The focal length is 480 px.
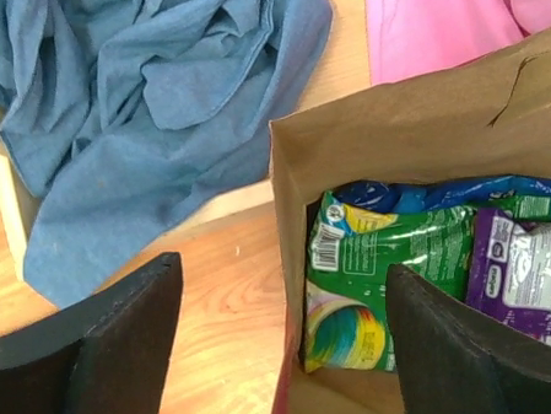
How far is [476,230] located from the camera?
0.32 metres

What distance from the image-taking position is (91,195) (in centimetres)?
35.9

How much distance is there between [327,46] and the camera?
15.62 inches

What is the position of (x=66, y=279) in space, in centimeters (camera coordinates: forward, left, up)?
(35.0, 15.2, -5.3)

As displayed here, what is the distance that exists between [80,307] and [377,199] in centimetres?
24.3

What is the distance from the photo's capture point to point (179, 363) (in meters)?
0.39

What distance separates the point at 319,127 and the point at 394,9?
30.1 cm

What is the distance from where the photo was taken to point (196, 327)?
0.39m

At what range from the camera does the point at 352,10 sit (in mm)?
398

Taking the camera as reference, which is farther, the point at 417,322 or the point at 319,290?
the point at 319,290

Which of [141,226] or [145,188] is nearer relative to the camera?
[141,226]

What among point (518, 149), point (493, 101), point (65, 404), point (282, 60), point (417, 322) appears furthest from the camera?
point (282, 60)

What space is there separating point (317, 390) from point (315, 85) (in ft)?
0.77

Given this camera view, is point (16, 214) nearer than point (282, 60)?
No

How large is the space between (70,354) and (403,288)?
0.08 m

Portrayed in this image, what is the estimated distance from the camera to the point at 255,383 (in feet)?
1.24

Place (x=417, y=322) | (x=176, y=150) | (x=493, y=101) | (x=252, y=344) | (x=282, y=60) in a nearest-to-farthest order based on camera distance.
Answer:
(x=417, y=322) < (x=493, y=101) < (x=282, y=60) < (x=176, y=150) < (x=252, y=344)

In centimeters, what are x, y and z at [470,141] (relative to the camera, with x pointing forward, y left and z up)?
(19.7, -8.1, 2.7)

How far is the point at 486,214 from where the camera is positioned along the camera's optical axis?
0.32 m

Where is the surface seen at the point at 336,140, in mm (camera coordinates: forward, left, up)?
(159, -20, 22)

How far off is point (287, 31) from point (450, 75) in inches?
7.91

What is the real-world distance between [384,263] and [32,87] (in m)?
0.26

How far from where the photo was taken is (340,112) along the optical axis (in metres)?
0.13
